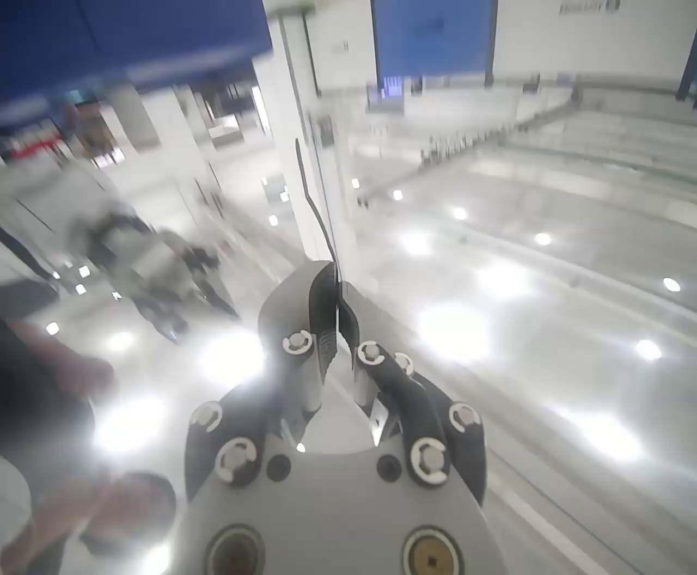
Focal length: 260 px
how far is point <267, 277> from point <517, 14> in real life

6.87m

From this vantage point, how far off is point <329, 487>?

0.06m

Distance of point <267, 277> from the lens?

7.46m

